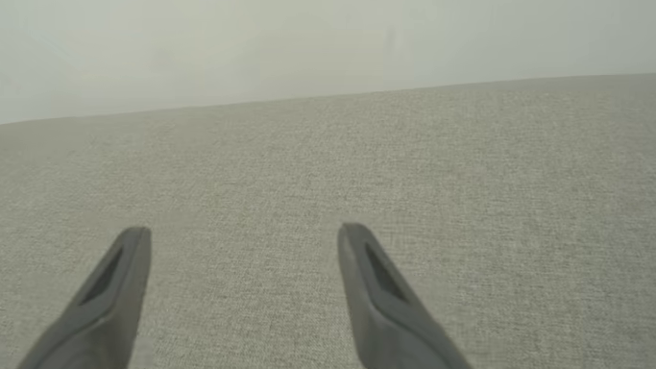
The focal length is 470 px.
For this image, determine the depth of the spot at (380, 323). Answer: Roughly 8.4 centimetres from the viewpoint.
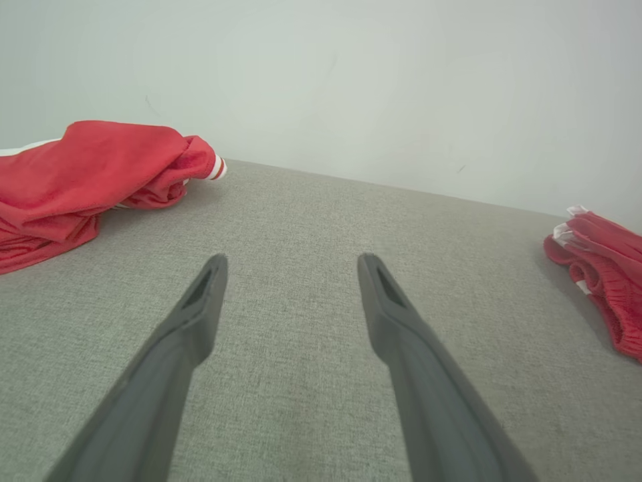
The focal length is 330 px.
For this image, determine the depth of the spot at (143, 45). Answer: Roughly 52.8 centimetres from the viewpoint.
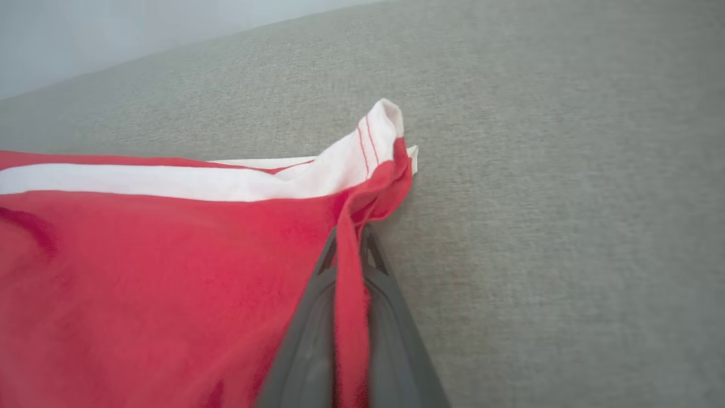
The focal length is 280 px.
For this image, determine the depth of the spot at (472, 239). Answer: Roughly 12.1 centimetres from the viewpoint.
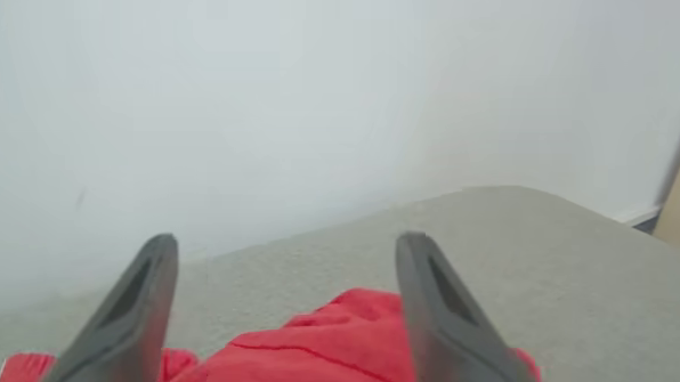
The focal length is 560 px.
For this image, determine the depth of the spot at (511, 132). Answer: Roughly 84.3 centimetres from the viewpoint.
